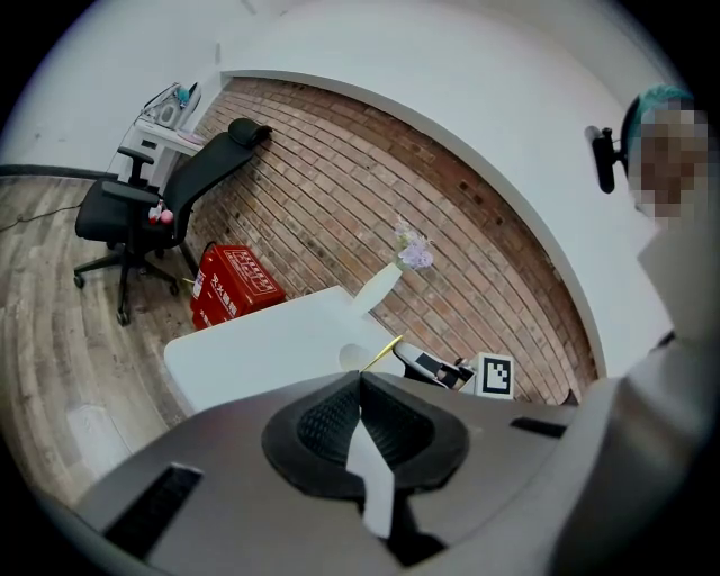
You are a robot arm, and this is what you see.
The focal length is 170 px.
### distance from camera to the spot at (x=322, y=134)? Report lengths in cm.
It's roughly 65.9 cm from the lens.

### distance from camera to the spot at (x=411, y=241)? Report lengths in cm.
It's roughly 48.1 cm from the lens.

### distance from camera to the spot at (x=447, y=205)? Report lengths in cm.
It's roughly 59.2 cm from the lens.

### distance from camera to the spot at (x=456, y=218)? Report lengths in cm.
It's roughly 59.2 cm from the lens.

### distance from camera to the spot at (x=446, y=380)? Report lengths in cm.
It's roughly 22.8 cm from the lens.

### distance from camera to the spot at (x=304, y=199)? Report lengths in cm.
It's roughly 72.0 cm from the lens.

